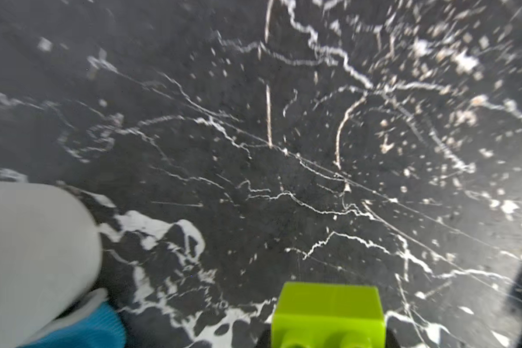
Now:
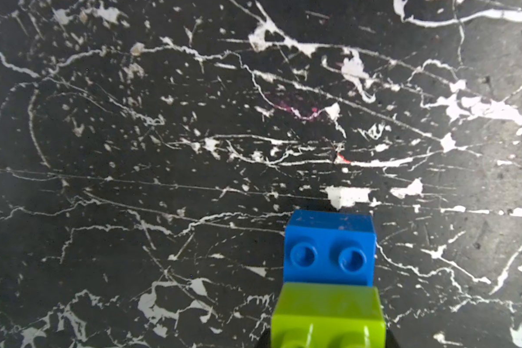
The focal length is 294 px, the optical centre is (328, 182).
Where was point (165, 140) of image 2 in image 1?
[466, 187]
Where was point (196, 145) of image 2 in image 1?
[495, 202]
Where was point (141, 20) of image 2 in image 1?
[494, 78]
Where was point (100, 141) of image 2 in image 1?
[402, 165]
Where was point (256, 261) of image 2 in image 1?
[504, 329]
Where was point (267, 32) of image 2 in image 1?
out of view
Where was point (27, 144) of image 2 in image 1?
[329, 141]
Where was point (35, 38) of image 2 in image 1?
[386, 55]
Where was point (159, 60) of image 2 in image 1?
[494, 118]
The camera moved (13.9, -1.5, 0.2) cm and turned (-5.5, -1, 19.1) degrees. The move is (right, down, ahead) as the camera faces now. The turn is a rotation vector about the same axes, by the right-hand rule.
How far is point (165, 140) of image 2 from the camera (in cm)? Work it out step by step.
Same point in image 1: (466, 187)
Lens distortion: small
With the camera's turn undone = (466, 187) rotated by (5.5, 1, -19.1) degrees = (463, 112)
Parallax in x = 463 − 165 = 298 px
Pixels from centre = 463 − 328 = 135 px
Depth = (focal length × move right − pixels from centre × move ahead) ÷ parallax = (294 × 13.9 − 135 × 0.2) ÷ 298 = (4086.6 − 27) ÷ 298 = 4059.6 ÷ 298 = 13.6 cm
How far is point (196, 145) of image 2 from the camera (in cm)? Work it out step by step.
Same point in image 1: (495, 202)
Lens distortion: small
With the camera's turn undone = (495, 202) rotated by (5.5, 1, -19.1) degrees = (496, 117)
Parallax in x = 496 − 196 = 300 px
Pixels from centre = 496 − 328 = 168 px
Depth = (focal length × move right − pixels from centre × move ahead) ÷ parallax = (294 × 13.9 − 168 × 0.2) ÷ 300 = (4086.6 − 33.6) ÷ 300 = 4053 ÷ 300 = 13.5 cm
